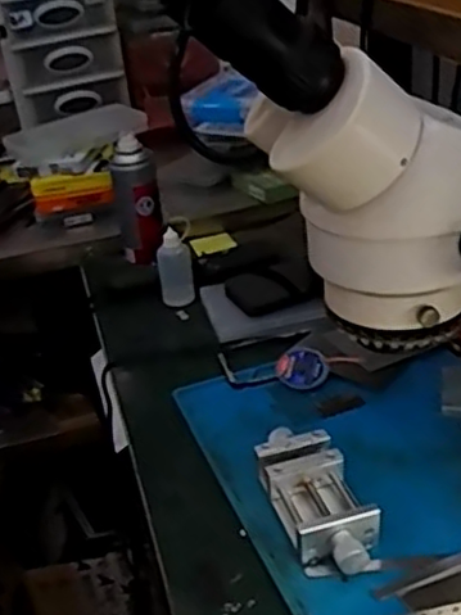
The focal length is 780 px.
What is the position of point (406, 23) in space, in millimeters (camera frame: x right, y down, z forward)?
(198, -319, 924)

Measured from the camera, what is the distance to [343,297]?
18.60 inches

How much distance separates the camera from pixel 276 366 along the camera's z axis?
27.17 inches

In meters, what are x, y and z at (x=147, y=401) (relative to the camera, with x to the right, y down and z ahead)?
(-0.075, 0.084, 0.694)

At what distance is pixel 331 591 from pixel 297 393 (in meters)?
0.219

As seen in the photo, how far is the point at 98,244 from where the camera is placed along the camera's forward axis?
3.082ft

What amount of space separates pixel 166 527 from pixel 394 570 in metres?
0.166

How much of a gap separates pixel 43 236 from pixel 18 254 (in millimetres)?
62

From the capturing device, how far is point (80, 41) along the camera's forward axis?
1.080 metres

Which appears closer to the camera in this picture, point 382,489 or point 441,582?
point 441,582

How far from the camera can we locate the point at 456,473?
573 millimetres

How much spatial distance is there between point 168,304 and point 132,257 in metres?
0.124

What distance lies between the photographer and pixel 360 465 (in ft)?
1.926

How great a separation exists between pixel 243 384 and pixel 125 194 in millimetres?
304

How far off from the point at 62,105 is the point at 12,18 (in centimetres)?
12.5

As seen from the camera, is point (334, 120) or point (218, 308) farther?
point (218, 308)

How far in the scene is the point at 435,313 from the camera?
0.451 meters

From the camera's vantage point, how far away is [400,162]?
1.291ft

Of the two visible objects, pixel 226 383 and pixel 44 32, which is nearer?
pixel 226 383

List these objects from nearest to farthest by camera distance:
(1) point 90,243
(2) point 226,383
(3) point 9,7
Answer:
1. (2) point 226,383
2. (1) point 90,243
3. (3) point 9,7

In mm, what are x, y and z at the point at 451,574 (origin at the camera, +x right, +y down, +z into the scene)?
(140, 169, 484)

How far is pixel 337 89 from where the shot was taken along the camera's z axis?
0.389 metres

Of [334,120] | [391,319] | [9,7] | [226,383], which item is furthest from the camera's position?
[9,7]
